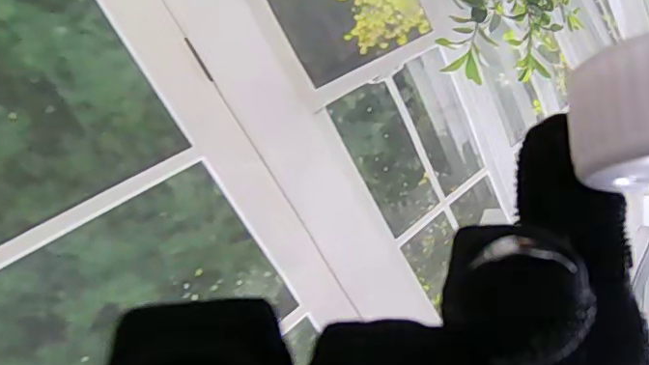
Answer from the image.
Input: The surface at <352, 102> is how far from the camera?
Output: About 56.9 centimeters
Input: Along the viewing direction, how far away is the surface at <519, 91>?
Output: About 74.8 centimeters
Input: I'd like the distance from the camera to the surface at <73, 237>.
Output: About 42.7 centimeters
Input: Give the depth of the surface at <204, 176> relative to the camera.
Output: About 47.9 centimeters
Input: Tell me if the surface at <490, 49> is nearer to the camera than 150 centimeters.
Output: Yes
